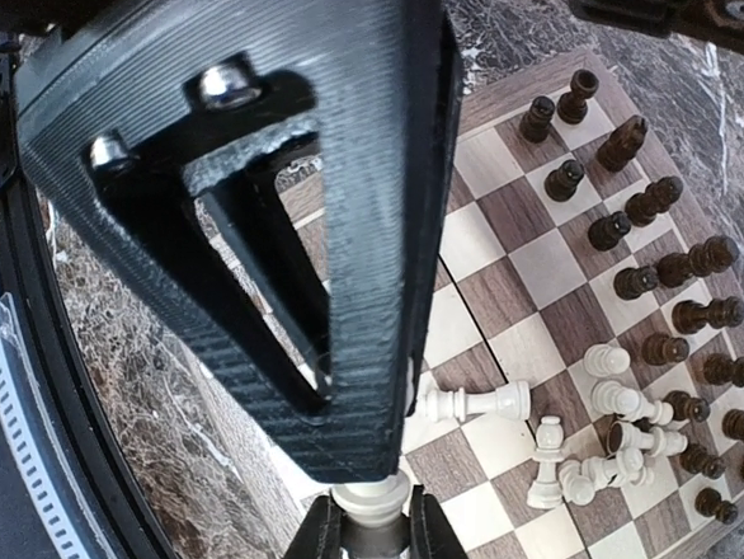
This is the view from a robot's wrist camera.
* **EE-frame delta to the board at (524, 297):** 7.1cm to the right, 0.0cm up, 11.4cm forward.
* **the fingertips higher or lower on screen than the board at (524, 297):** Lower.
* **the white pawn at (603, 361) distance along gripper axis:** 7.7cm.
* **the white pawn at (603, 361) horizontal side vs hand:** Right.
